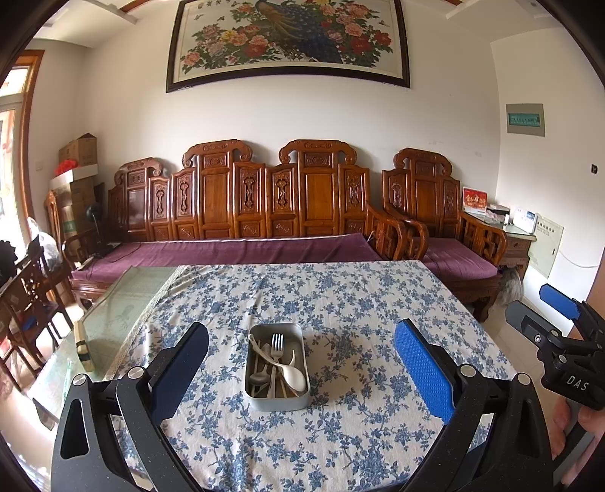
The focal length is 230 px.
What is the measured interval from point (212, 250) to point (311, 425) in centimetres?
119.3

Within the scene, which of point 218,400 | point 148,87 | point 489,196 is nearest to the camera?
point 218,400

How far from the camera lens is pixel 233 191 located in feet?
4.864

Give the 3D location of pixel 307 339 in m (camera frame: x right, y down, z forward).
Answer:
(0.015, 0.208, 0.567)

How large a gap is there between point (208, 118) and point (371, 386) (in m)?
1.757

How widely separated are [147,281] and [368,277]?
88.6 cm

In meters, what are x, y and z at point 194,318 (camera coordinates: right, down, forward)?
(-0.319, 0.182, 0.623)

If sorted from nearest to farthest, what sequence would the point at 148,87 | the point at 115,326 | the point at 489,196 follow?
the point at 115,326 < the point at 148,87 < the point at 489,196

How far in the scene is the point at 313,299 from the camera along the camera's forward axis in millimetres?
727

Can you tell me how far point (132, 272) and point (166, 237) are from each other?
0.740 m

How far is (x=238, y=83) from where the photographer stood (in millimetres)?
1247

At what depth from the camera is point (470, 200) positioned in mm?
1513

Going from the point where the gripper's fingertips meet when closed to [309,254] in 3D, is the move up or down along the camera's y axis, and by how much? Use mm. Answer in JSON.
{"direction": "up", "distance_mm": 54}

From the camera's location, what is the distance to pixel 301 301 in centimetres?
71.4

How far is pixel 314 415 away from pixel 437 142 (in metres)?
1.896

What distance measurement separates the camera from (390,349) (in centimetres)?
52.3

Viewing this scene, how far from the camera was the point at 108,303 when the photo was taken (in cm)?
64.0

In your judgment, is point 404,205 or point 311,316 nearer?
point 311,316

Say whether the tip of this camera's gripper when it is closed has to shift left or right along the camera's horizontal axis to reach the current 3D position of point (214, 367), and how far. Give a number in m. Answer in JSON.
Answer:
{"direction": "left", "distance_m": 0.204}

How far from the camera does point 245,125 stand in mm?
1385

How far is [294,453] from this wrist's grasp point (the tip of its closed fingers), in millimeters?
346

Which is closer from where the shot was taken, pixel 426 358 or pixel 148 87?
pixel 426 358

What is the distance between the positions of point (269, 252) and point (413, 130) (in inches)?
53.98

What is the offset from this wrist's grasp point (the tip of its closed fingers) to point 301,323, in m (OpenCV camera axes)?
(-0.001, 0.146, 0.496)

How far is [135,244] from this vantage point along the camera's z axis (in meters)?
1.449

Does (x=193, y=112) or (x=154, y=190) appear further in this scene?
(x=154, y=190)

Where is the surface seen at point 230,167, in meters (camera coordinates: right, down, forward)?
(-0.484, -0.612, 1.446)
